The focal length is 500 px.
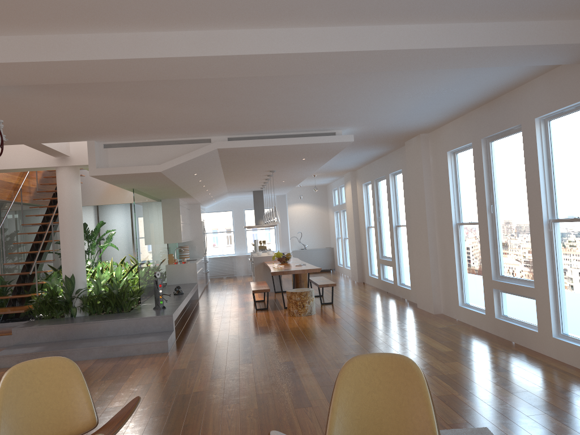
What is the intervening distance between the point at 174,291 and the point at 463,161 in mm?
5419

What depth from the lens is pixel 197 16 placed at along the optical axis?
3.14 m

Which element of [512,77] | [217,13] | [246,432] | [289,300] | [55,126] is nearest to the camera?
[217,13]

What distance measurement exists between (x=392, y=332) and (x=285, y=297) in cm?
419

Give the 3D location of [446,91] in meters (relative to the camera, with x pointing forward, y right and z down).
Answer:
(5.10, 1.59, -1.28)

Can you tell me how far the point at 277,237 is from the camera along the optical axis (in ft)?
54.1

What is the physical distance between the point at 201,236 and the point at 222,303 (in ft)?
12.6

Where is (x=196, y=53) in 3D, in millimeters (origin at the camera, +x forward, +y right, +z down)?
(3357, -623, -1096)

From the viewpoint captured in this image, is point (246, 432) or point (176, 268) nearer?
point (246, 432)

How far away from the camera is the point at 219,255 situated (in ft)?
53.6

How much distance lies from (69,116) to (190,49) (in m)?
2.27

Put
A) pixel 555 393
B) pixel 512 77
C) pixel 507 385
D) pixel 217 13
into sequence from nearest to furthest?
pixel 217 13 → pixel 555 393 → pixel 507 385 → pixel 512 77

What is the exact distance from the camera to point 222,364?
5499 mm

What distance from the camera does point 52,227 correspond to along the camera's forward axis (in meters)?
8.48

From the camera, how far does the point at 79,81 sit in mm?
3700

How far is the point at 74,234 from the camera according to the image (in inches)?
290

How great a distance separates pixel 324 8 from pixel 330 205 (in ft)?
41.6

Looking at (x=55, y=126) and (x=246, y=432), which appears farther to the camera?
(x=55, y=126)

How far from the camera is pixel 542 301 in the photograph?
16.3ft

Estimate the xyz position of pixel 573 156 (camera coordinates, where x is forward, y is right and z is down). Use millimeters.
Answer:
(4550, 2568, -557)

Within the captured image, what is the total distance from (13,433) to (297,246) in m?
13.3

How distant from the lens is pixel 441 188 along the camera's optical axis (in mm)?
7211

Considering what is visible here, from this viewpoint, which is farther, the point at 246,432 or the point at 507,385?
the point at 507,385
